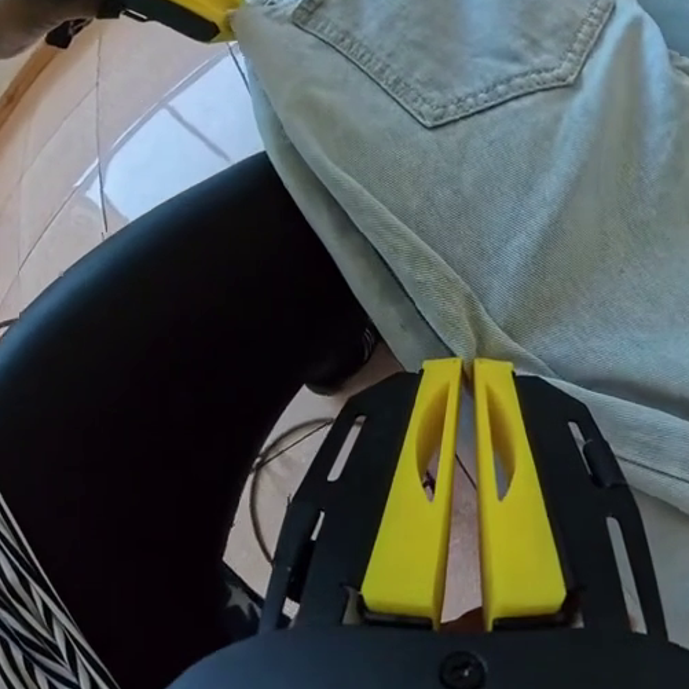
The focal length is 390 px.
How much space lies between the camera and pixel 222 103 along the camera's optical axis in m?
1.565

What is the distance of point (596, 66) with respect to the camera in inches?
9.12

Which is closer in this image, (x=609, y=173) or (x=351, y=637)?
(x=351, y=637)

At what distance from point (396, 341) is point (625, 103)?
275mm

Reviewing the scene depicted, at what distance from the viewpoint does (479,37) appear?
0.905ft

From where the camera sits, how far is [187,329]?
32.7 cm

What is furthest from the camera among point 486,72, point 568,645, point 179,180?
point 179,180

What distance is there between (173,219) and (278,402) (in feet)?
0.658

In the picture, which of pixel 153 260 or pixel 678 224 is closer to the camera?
pixel 678 224

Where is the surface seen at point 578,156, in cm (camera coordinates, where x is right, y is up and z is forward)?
(16.2, 14.6, 23.1)

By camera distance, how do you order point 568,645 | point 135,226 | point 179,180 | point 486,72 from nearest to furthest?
point 568,645 < point 486,72 < point 135,226 < point 179,180

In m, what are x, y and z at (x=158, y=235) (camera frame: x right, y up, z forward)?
(-0.173, 0.097, 0.338)

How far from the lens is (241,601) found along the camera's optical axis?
357 millimetres

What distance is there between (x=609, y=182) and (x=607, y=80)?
101 mm

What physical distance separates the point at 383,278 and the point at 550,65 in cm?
23.8

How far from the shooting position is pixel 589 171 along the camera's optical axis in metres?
0.228

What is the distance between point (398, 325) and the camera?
0.290m

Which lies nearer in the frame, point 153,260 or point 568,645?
point 568,645

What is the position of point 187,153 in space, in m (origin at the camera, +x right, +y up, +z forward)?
(-0.717, 0.806, 1.554)

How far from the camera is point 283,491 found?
3.831 feet

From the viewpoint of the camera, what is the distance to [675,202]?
0.210 m

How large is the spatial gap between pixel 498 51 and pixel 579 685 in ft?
1.311

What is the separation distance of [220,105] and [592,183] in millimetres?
1806
